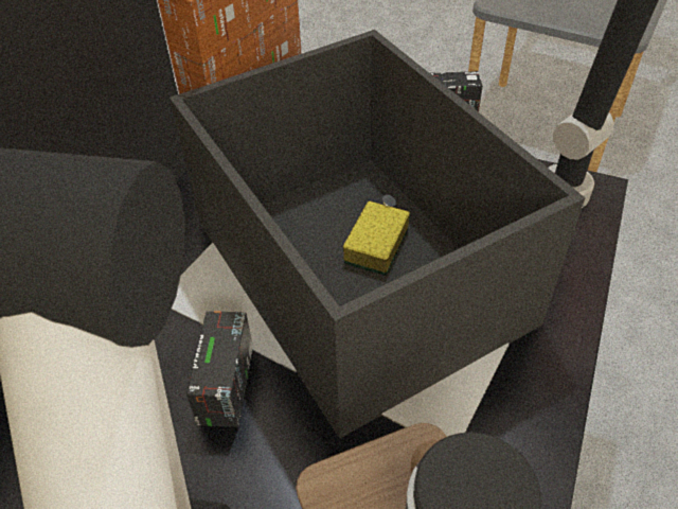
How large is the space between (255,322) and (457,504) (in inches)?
19.12

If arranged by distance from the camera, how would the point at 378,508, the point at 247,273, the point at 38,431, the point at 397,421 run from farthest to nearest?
1. the point at 247,273
2. the point at 397,421
3. the point at 378,508
4. the point at 38,431

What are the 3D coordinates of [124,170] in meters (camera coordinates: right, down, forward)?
(-0.104, -0.041, 0.328)

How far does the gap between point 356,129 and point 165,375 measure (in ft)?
1.501

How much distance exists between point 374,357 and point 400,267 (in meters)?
0.264

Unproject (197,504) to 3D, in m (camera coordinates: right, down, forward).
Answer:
(-0.115, 0.203, 0.551)

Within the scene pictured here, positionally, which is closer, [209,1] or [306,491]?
[306,491]

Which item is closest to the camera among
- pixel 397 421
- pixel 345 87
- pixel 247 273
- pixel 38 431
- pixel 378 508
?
pixel 38 431

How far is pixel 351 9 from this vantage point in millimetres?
2659

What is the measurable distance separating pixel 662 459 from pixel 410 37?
170.6cm

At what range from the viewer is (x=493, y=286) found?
71.8cm

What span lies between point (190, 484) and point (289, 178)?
1.538ft

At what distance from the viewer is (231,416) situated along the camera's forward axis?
751 mm

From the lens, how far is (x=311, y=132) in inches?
38.50

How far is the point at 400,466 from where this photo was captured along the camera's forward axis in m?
0.584

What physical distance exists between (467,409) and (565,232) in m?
0.229

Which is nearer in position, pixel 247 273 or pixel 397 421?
pixel 397 421

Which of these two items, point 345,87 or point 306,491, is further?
point 345,87

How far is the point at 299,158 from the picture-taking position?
999 mm

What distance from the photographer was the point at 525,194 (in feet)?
2.506

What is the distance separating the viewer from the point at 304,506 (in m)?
0.562

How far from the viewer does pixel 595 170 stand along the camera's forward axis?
1.883 m

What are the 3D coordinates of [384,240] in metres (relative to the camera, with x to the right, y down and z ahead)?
(0.061, -0.019, 0.912)
